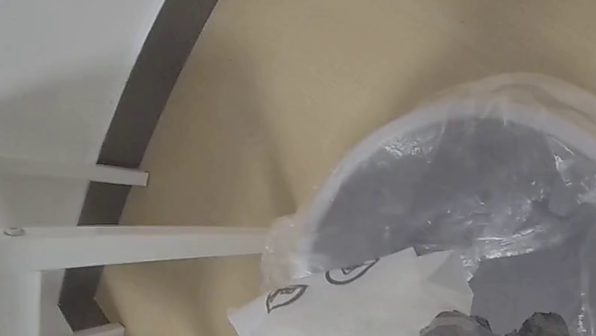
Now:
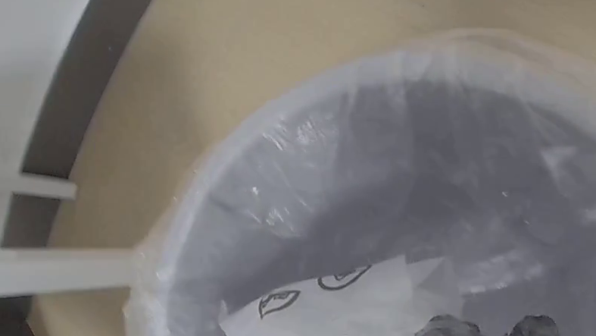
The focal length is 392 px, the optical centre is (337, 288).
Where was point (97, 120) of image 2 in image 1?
[164, 115]
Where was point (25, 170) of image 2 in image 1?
[101, 161]
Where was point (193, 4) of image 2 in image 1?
[253, 12]
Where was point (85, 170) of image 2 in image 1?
[153, 160]
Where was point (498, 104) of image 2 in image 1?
[520, 129]
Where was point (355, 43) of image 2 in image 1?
[402, 53]
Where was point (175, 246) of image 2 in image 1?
[310, 215]
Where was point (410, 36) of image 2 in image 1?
[449, 48]
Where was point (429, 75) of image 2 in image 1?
[479, 112]
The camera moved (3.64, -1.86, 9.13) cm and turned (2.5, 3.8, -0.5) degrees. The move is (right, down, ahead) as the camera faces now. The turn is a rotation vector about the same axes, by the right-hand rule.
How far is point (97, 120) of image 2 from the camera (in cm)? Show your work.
In image 1: (164, 115)
Lens distortion: too large to triangulate
Estimated depth ≈ 55.3 cm
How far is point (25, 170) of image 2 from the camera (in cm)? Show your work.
In image 1: (101, 161)
Lens distortion: too large to triangulate
Estimated depth ≈ 51.2 cm
